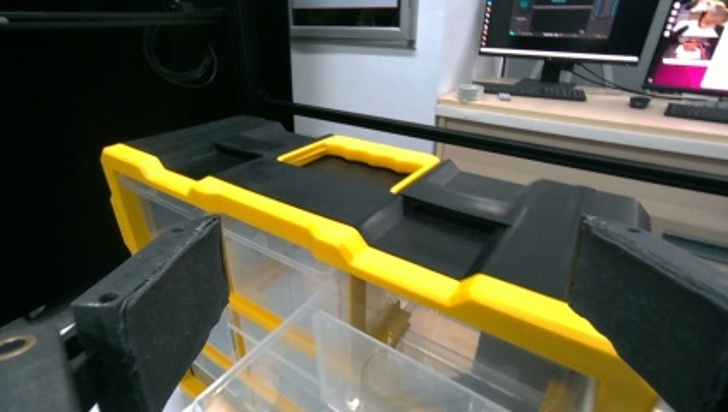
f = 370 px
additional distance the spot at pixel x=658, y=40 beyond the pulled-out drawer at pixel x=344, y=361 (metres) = 1.10
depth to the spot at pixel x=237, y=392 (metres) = 0.15
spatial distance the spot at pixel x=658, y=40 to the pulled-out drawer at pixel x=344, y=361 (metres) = 1.64
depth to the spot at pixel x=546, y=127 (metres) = 1.21
